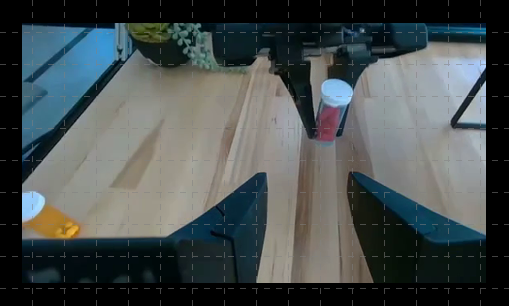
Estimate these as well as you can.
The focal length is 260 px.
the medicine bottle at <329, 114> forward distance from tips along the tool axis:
12.4 cm.
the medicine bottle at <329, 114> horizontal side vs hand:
Right.
